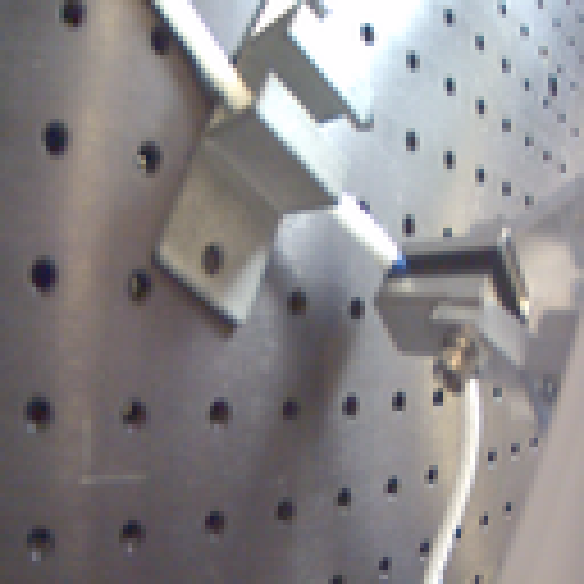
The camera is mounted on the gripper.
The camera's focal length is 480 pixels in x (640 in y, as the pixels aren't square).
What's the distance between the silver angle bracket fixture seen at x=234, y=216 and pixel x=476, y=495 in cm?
15.9 cm
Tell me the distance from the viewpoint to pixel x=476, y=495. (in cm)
21.1 cm
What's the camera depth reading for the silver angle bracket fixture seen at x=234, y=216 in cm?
12.7 cm
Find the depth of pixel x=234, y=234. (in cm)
12.7 cm
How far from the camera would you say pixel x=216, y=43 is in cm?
12.5 cm
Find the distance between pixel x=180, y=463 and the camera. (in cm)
12.3 cm
